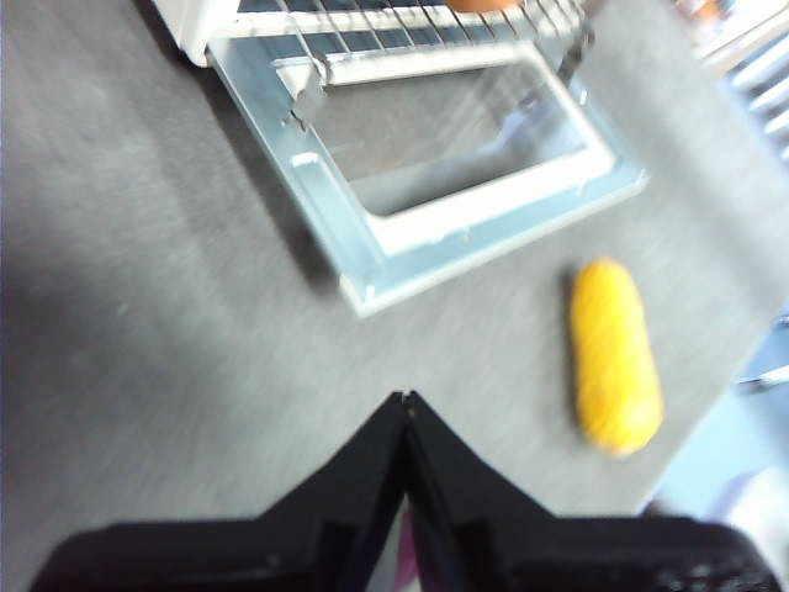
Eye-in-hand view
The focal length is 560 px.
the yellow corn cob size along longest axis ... 135 mm
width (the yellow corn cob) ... 47 mm
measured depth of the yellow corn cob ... 341 mm
